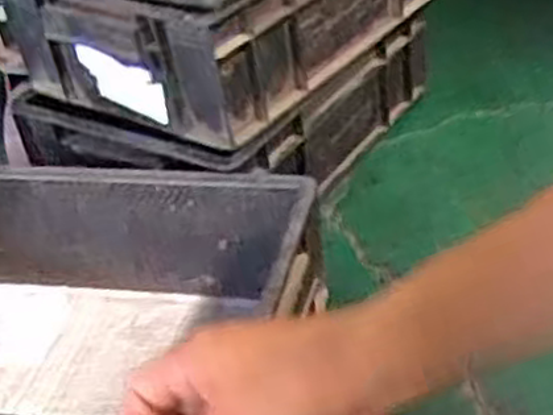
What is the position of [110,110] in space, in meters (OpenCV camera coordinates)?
(-0.137, -0.082, 0.797)

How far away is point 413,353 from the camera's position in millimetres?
347

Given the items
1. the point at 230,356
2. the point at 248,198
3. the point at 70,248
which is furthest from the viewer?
the point at 70,248

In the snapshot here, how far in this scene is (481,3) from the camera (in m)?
1.194

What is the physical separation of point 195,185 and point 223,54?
100 millimetres

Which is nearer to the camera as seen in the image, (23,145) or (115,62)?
(115,62)

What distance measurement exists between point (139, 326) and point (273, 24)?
0.838 ft

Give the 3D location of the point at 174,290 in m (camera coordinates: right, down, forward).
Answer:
(-0.081, 0.066, 0.778)

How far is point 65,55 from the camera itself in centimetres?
77.1

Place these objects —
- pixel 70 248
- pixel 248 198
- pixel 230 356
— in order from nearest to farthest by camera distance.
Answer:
1. pixel 230 356
2. pixel 248 198
3. pixel 70 248

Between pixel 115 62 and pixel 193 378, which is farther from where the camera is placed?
pixel 115 62

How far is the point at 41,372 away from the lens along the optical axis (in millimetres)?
729

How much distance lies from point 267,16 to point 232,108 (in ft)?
0.243

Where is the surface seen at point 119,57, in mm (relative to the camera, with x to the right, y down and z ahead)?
(-121, -117, 738)

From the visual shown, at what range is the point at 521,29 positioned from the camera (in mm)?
1205

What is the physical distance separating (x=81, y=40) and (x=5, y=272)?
20.6cm

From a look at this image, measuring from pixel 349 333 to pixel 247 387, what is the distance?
0.046 metres

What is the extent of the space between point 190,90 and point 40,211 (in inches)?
6.39

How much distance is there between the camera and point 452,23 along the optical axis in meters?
1.163

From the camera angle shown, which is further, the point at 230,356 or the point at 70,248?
the point at 70,248

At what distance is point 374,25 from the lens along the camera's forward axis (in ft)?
2.739

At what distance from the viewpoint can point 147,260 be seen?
0.770m

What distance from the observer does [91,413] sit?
0.694m
